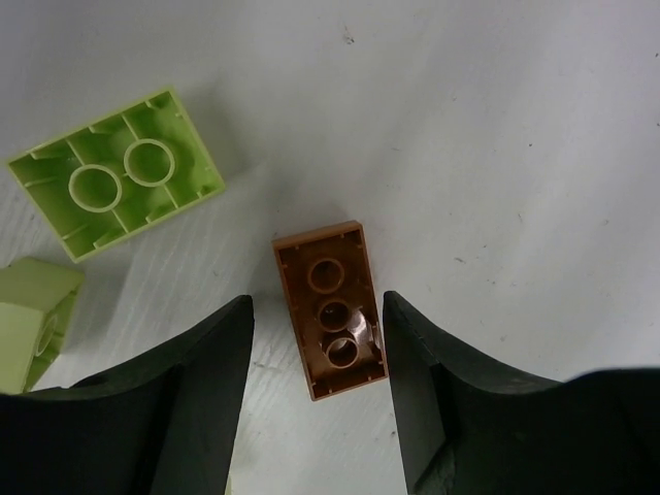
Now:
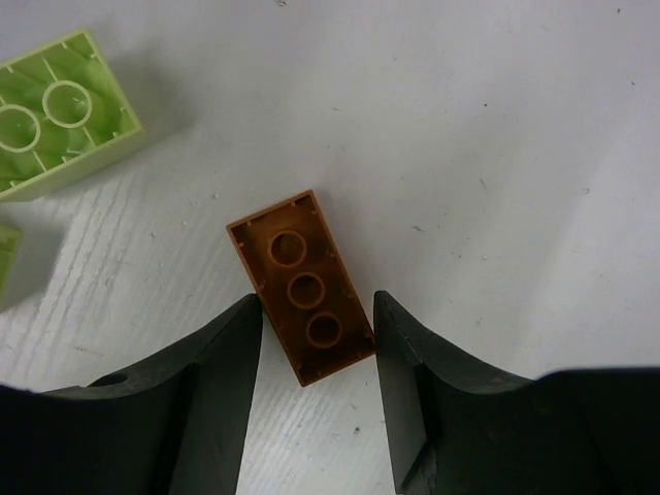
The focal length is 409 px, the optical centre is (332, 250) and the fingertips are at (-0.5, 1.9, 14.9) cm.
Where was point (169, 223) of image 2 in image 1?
[231, 261]
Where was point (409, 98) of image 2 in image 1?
[463, 138]
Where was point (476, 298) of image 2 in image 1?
[504, 319]
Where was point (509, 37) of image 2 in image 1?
[559, 80]
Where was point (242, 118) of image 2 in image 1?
[304, 157]
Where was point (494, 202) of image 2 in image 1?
[528, 234]
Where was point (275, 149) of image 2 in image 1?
[332, 188]
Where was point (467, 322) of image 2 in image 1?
[493, 338]
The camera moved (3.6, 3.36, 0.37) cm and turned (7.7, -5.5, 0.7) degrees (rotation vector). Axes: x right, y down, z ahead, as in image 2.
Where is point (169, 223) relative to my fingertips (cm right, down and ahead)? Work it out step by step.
In image 1: (231, 261)
Lens distortion: small
Corrected for the turn = (231, 261) rotated by (-7.7, 5.5, -0.7) degrees = (271, 317)
Parallax in x = 271 - 169 = 102 px
Pixels from centre = 271 - 332 = -61 px
Depth = (focal length * move right - pixels from centre * move ahead) / parallax = (409 * 3.6 - (-61) * 0.37) / 102 = (1472.4 - (-22.57)) / 102 = 1494.97 / 102 = 14.7 cm
Right of the camera = (x - centre x) * depth / focal length = (169 - 332) * 14.7 / 409 = -5.9 cm
Down from the camera = (y - centre y) * depth / focal length = (223 - 250) * 14.7 / 409 = -1.0 cm
Offset = (right, down, depth) - fingertips = (-5.9, -1.0, 14.7) - (-0.5, 1.9, 14.9) = (-5.4, -2.9, -0.2) cm
Would closing now pinch that exact spot? no
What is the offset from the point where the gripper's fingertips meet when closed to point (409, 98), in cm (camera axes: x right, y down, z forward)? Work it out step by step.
In image 1: (463, 138)
Lens distortion: small
Corrected for the turn = (463, 138) rotated by (-7.7, 5.5, -0.7) degrees = (502, 191)
Parallax in x = 502 - 409 = 93 px
Pixels from centre = 502 - 332 = 170 px
Depth = (focal length * move right - pixels from centre * move ahead) / parallax = (409 * 3.6 - 170 * 0.37) / 93 = (1472.4 - 62.9) / 93 = 1409.5 / 93 = 15.2 cm
Right of the camera = (x - centre x) * depth / focal length = (409 - 332) * 15.2 / 409 = 2.9 cm
Down from the camera = (y - centre y) * depth / focal length = (98 - 250) * 15.2 / 409 = -5.6 cm
Offset = (right, down, depth) - fingertips = (2.9, -5.6, 15.2) - (-0.5, 1.9, 14.9) = (3.4, -7.5, 0.3) cm
Would closing now pinch that exact spot? no
